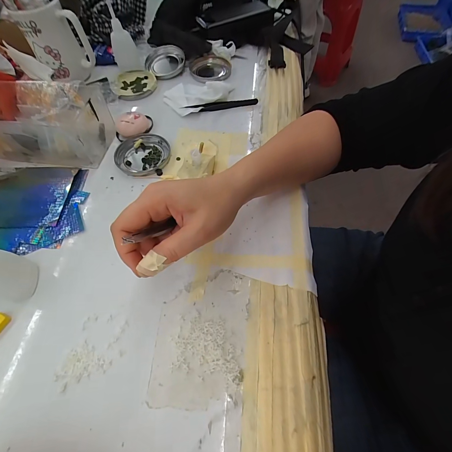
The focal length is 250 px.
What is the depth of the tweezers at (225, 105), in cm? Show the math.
Edges: (184, 108), (258, 99)
Real size across the view ≈ 12.5 cm
Size in the image = √((258 − 184)² + (108 − 99)²) = 75 px
Depth = focal length × real size ÷ size in the image = 250 × 12.5 ÷ 75 = 41.7 cm
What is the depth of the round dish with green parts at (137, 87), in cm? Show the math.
Edges: (111, 88), (157, 82)
Real size across the view ≈ 8.4 cm
Size in the image = √((157 − 111)² + (88 − 82)²) = 46 px
Depth = focal length × real size ÷ size in the image = 250 × 8.4 ÷ 46 = 45.7 cm
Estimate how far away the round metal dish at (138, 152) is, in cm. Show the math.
Edges: (113, 155), (170, 155)
Real size across the view ≈ 8.3 cm
Size in the image = 170 − 113 = 57 px
Depth = focal length × real size ÷ size in the image = 250 × 8.3 ÷ 57 = 36.4 cm
